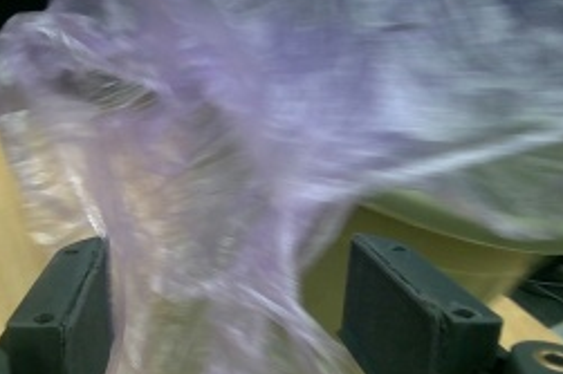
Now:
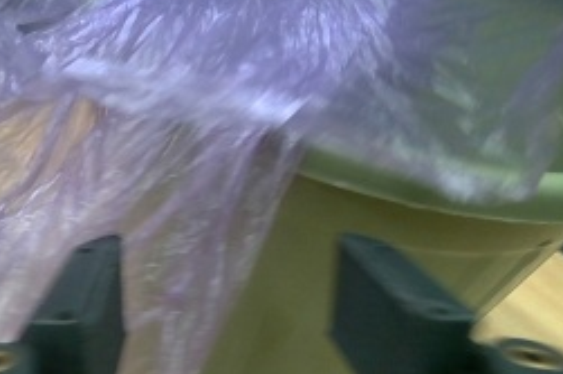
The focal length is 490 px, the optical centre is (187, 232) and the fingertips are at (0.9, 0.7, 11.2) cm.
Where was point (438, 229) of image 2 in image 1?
[430, 247]
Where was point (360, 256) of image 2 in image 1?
[378, 256]
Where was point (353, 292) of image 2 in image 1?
[367, 292]
